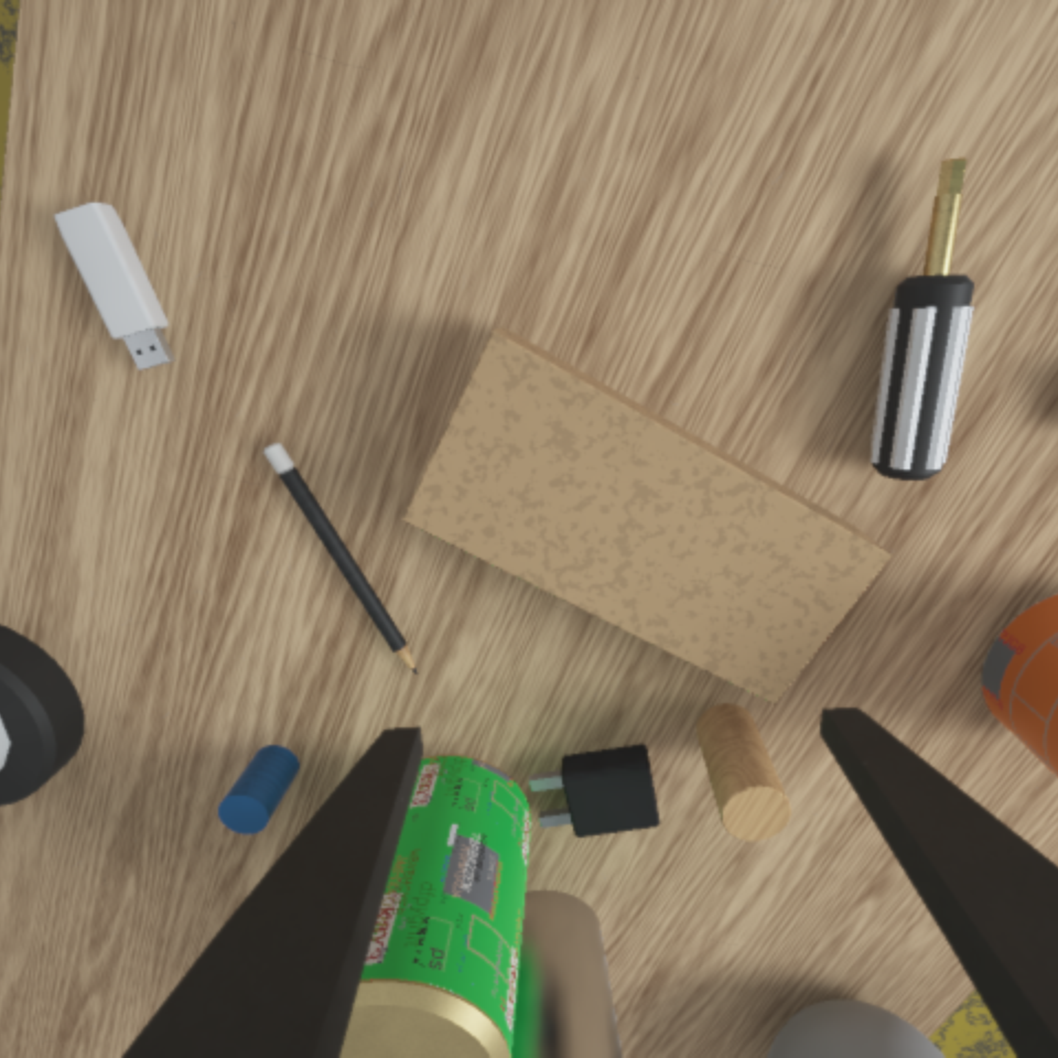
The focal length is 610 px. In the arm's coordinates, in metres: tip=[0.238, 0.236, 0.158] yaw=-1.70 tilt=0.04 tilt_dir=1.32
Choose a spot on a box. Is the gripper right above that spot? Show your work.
Box: at (638, 521)
Where the gripper would land: (599, 524)
Offset right in the picture ≈ 0.013 m
Offset up in the picture ≈ 0.001 m
Picture right, in the arm's axes = (cos(yaw), sin(yaw)) = (cos(-1.70), sin(-1.70)) = (-0.129, -0.992)
Picture up, in the arm's axes = (-sin(yaw), cos(yaw)) = (0.992, -0.129)
Move = offset right · picture right + offset up · picture up = 0.013 · (-0.129, -0.992) + 0.001 · (0.992, -0.129) = (-0.001, -0.013) m
New position = tip + move = (0.238, 0.236) + (-0.001, -0.013) = (0.237, 0.223) m
Distance to move = √((-0.001)² + (-0.013)²) = 0.013 m
Lined up (within 0.02 m)? 0.013 < 0.02, so yes
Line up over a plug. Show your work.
Plug: at (602, 792)
Where the gripper would land: (599, 524)
Offset right in the picture ≈ -0.001 m
Offset up in the picture ≈ -0.133 m
Picture right, in the arm's axes = (cos(yaw), sin(yaw)) = (cos(-1.70), sin(-1.70)) = (-0.129, -0.992)
Picture up, in the arm's axes = (-sin(yaw), cos(yaw)) = (0.992, -0.129)
Move = offset right · picture right + offset up · picture up = -0.001 · (-0.129, -0.992) + (-0.133) · (0.992, -0.129) = (-0.132, 0.018) m
New position = tip + move = (0.238, 0.236) + (-0.132, 0.018) = (0.106, 0.254) m
Distance to move = √((-0.132)² + 0.018²) = 0.133 m
Lined up to begin with (within 0.02 m)? 0.133 ≥ 0.02, so no
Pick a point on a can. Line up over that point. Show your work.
Can: at (448, 920)
Where the gripper would land: (599, 524)
Offset right in the picture ≈ -0.056 m
Offset up in the picture ≈ -0.125 m
Picture right, in the arm's axes = (cos(yaw), sin(yaw)) = (cos(-1.70), sin(-1.70)) = (-0.129, -0.992)
Picture up, in the arm's axes = (-sin(yaw), cos(yaw)) = (0.992, -0.129)
Move = offset right · picture right + offset up · picture up = -0.056 · (-0.129, -0.992) + (-0.125) · (0.992, -0.129) = (-0.117, 0.072) m
New position = tip + move = (0.238, 0.236) + (-0.117, 0.072) = (0.121, 0.308) m
Distance to move = √((-0.117)² + 0.072²) = 0.137 m
Lined up to begin with (within 0.02 m)? 0.137 ≥ 0.02, so no
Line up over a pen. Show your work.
Pen: at (338, 552)
Where the gripper would land: (599, 524)
Offset right in the picture ≈ -0.104 m
Offset up in the picture ≈ -0.019 m
Picture right, in the arm's axes = (cos(yaw), sin(yaw)) = (cos(-1.70), sin(-1.70)) = (-0.129, -0.992)
Picture up, in the arm's axes = (-sin(yaw), cos(yaw)) = (0.992, -0.129)
Move = offset right · picture right + offset up · picture up = -0.104 · (-0.129, -0.992) + (-0.019) · (0.992, -0.129) = (-0.005, 0.106) m
New position = tip + move = (0.238, 0.236) + (-0.005, 0.106) = (0.233, 0.342) m
Distance to move = √((-0.005)² + 0.106²) = 0.106 m
Lined up to begin with (within 0.02 m)? 0.106 ≥ 0.02, so no
